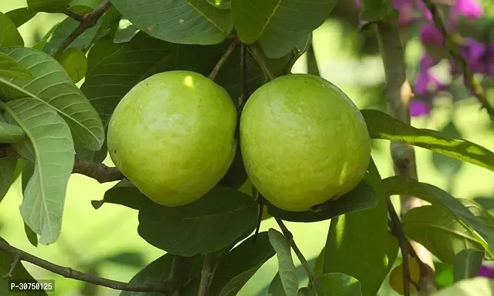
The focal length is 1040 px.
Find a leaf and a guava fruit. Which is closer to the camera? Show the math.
Leaf: at (198, 223), depth ~ 67.7 cm
Guava fruit: at (303, 142), depth ~ 58.0 cm
Depths: 58.0 < 67.7
Answer: guava fruit
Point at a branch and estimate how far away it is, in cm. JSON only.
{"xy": [298, 252], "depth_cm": 64.8}
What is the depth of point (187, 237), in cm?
67.2
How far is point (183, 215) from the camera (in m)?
0.677
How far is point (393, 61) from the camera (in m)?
0.955
